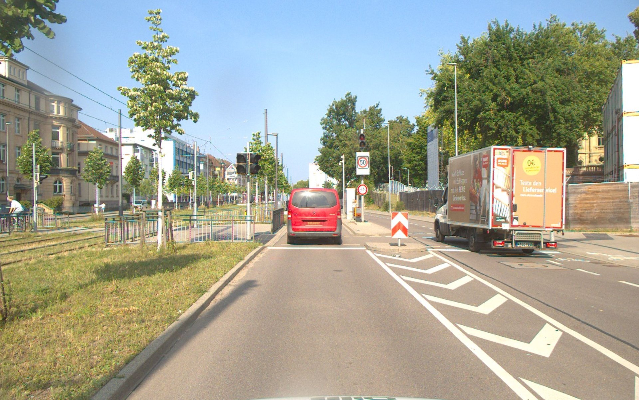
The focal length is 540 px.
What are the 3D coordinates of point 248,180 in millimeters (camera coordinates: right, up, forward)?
(-2894, 584, 20314)

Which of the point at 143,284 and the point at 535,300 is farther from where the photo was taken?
the point at 143,284

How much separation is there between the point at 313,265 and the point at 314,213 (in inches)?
192

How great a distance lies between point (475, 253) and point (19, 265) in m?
12.0

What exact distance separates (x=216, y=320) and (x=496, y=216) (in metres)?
10.3

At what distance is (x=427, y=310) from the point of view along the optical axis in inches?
294

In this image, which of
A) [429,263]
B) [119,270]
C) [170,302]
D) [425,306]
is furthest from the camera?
[429,263]

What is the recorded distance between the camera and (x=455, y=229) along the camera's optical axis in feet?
62.9

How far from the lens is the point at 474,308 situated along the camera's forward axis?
300 inches

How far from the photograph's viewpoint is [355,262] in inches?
523

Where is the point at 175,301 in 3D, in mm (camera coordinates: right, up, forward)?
(-2041, -1362, 7341)

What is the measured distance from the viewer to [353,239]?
2066cm

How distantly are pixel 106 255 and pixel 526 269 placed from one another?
36.2ft

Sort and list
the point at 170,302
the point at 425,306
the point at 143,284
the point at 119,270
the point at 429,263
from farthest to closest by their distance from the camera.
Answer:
the point at 429,263
the point at 119,270
the point at 143,284
the point at 425,306
the point at 170,302

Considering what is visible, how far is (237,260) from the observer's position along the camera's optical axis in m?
12.2

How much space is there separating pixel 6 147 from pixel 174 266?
67478mm

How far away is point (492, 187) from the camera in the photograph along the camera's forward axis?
14.9m

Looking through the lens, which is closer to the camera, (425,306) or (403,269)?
(425,306)

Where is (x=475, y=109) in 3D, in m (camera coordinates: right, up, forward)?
(13.34, 7.34, 47.52)

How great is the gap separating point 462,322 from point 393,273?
4.44 metres

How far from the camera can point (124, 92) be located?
14.6m

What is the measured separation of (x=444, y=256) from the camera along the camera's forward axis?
1478 centimetres

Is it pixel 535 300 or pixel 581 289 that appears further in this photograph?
pixel 581 289
